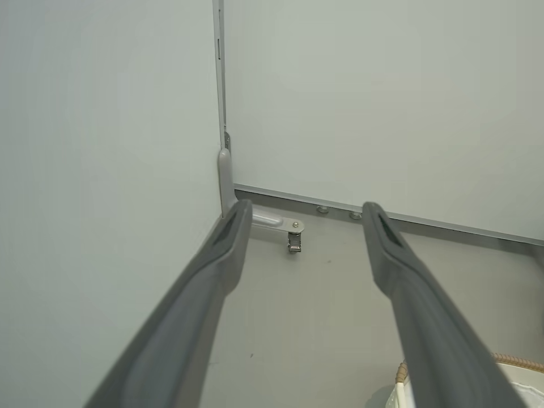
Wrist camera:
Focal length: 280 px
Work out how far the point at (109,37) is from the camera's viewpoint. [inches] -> Approximately 10.0 inches.
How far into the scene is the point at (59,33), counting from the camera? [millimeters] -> It's roughly 211 millimeters from the lens.
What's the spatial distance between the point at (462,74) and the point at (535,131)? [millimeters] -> Straight line: 212 millimeters.
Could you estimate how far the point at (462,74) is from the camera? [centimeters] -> About 48.7 centimeters.
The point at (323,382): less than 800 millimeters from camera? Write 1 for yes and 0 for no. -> 1
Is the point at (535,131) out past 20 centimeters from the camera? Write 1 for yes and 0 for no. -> 1
